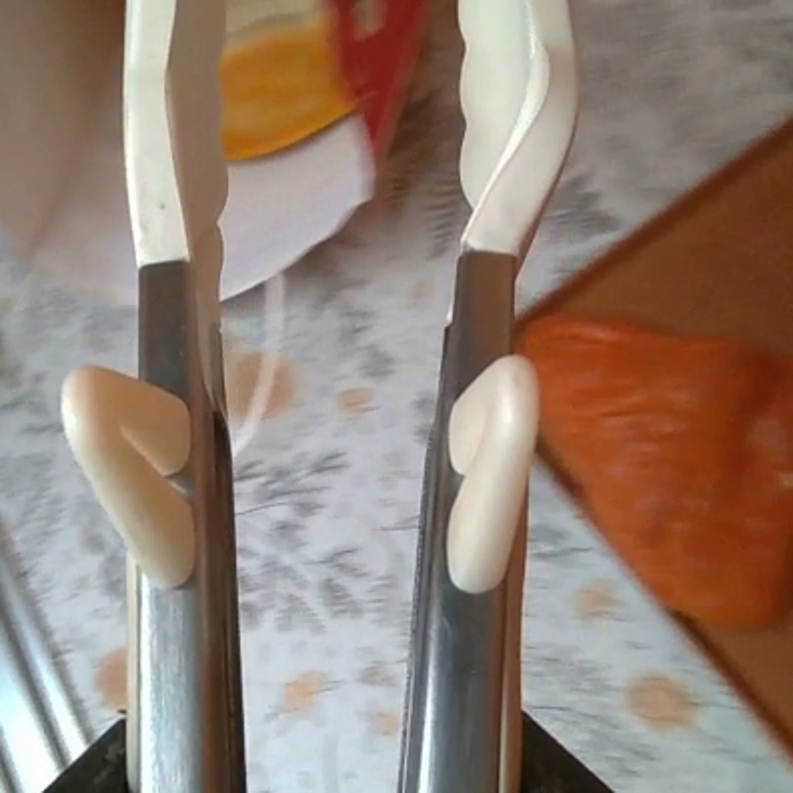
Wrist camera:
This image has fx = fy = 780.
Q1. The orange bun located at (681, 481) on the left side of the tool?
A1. Nope

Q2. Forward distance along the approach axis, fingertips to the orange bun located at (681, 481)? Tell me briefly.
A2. It's 0.181 metres.

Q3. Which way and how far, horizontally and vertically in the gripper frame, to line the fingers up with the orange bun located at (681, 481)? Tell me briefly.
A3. Go 0.134 metres to the right and 0.053 metres down.

